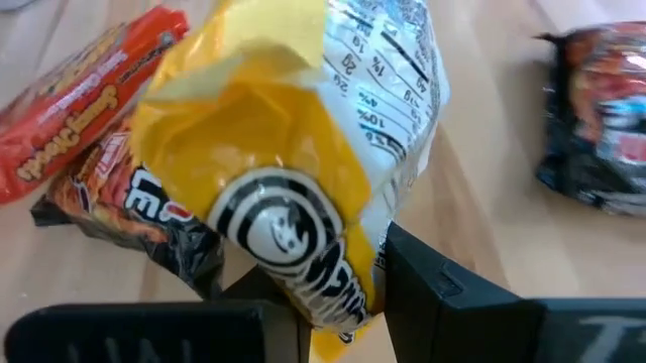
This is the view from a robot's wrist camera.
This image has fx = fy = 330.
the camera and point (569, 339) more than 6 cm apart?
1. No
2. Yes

1

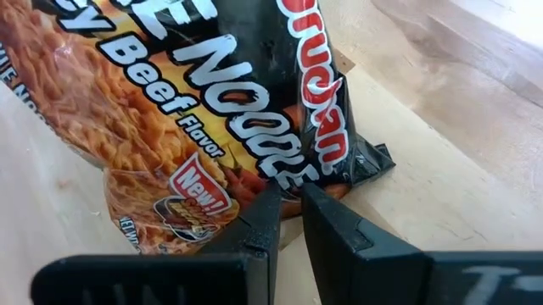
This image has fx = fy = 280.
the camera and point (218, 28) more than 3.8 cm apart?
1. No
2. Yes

2

